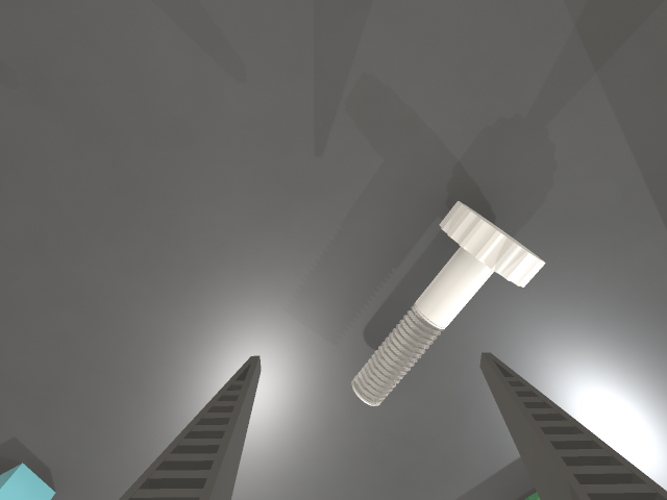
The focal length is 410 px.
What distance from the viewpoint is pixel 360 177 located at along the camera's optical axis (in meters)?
0.210

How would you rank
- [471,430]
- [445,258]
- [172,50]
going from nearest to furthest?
[172,50] → [445,258] → [471,430]

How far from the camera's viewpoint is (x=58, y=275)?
229mm

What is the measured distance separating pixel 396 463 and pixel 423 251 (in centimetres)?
14.9

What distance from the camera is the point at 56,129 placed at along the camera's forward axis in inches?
7.97

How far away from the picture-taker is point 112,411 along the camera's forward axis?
0.856ft

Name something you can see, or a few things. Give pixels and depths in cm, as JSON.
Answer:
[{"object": "bolt", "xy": [445, 297], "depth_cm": 19.6}]

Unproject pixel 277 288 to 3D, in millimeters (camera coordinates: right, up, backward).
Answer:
(-31, -21, -231)

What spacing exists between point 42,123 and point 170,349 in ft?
0.445

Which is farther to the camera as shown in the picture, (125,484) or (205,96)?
(125,484)

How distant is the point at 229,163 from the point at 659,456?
0.326m

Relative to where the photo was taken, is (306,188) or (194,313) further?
(194,313)

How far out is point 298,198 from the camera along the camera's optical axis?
0.214 meters

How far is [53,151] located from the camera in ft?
0.676

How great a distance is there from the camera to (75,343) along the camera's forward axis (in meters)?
0.244

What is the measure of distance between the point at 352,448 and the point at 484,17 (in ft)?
0.833

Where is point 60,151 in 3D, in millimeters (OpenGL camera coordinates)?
(-135, 49, -206)

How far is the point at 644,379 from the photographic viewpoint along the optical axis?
25.1cm
